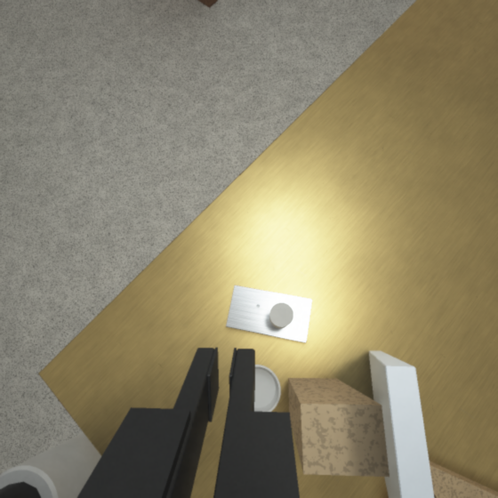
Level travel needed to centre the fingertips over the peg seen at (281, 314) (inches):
1.9 inches
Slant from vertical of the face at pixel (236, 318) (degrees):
90°
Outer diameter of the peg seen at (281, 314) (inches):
1.0 inches
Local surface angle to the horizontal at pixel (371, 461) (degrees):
0°
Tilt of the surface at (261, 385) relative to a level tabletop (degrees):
0°
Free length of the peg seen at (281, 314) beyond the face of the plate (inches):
1.8 inches
